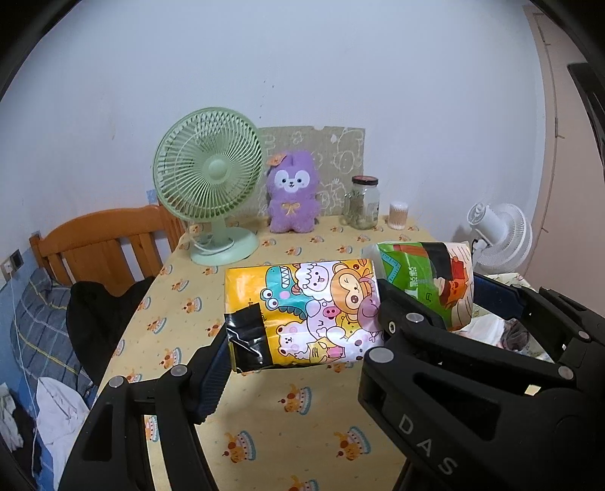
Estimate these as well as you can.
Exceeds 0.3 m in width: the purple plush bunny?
No.
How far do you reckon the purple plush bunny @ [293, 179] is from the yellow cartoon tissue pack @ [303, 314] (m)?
About 0.530 m.
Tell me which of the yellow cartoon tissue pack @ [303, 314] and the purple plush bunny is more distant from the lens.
The purple plush bunny.
